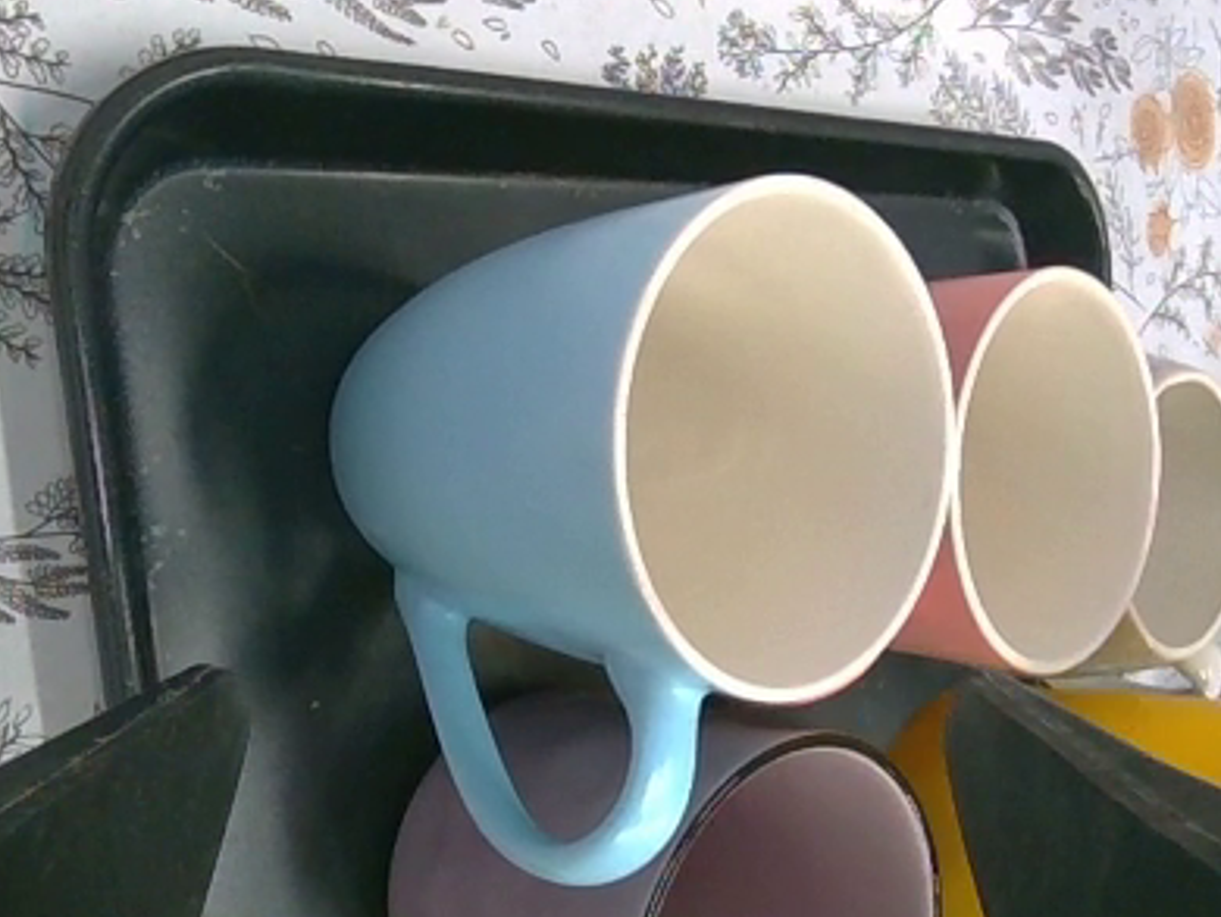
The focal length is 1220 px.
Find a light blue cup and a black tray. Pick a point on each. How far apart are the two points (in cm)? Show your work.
Light blue cup: at (652, 439), depth ≈ 24.9 cm
Black tray: at (255, 198), depth ≈ 23.7 cm
Difference in the image plane ≈ 9.1 cm
Depth difference = 24.9 − 23.7 = 1.2 cm
Total distance = √(difference in the image plane² + depth difference²) = √(9.1² + 1.2²) = 9.2 cm
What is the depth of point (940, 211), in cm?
38.4
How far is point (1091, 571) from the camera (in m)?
0.273
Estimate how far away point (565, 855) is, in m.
0.192
